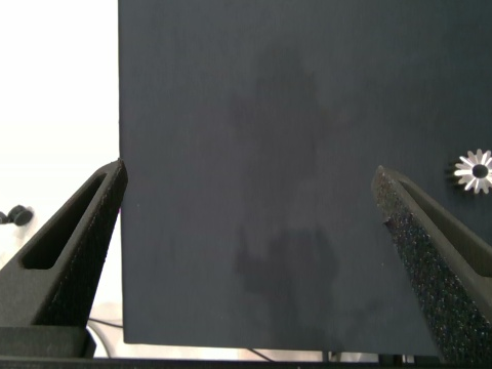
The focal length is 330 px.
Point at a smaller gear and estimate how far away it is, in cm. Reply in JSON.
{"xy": [479, 172], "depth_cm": 37.3}
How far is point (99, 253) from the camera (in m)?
0.10
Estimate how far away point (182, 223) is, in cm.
47.2
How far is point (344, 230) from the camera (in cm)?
42.5
